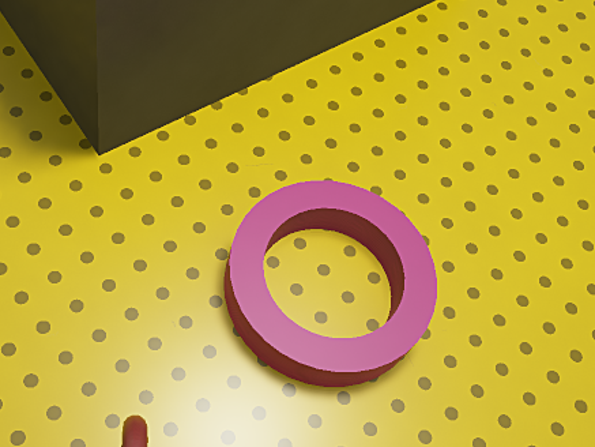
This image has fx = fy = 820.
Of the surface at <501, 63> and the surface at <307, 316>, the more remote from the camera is the surface at <501, 63>.
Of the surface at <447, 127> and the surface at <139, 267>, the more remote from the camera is the surface at <447, 127>.
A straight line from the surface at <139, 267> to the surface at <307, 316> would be 94mm long.
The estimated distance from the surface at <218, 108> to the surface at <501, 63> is 198mm.
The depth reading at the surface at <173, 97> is 468mm.
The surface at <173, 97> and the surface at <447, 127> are 176mm apart.
